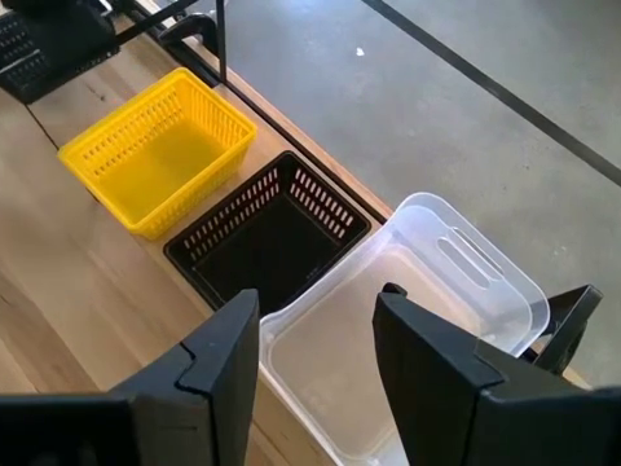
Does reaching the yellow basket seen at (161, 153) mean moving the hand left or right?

left

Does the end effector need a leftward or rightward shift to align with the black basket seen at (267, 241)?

left

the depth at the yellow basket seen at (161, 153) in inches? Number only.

19.5

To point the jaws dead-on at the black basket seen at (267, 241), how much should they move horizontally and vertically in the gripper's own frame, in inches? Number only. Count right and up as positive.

(-1.0, -4.6)

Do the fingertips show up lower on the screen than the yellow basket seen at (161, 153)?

yes

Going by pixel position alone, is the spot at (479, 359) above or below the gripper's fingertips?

below

